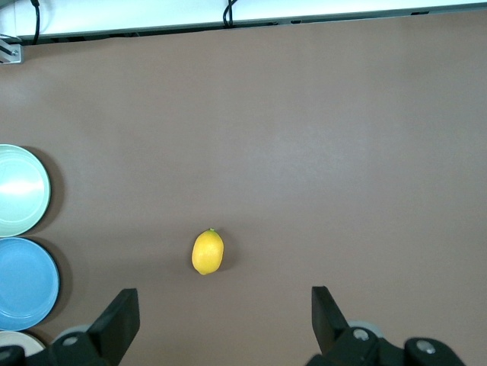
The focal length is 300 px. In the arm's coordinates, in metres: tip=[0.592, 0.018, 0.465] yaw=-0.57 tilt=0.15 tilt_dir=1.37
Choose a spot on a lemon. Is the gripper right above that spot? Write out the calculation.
Lemon: pixel (207, 257)
Going straight down, the gripper lands at: (250, 216)
Gap right in the image: about -0.081 m
Gap up in the image: about -0.073 m
Image right, in the arm's axes = (cos(yaw), sin(yaw)) = (cos(-0.57), sin(-0.57)) = (0.842, -0.540)
Image up, in the arm's axes = (-sin(yaw), cos(yaw)) = (0.540, 0.842)
Move = gap right * image right + gap up * image up = -0.081 * (0.842, -0.540) + (-0.073) * (0.540, 0.842) = (-0.108, -0.018) m
New position = tip + move = (0.592, 0.018) + (-0.108, -0.018) = (0.484, 0.000) m
Distance to move = sqrt((-0.108)^2 + (-0.018)^2) = 0.109 m
Lined up (within 0.02 m)? 0.109 >= 0.02, so no
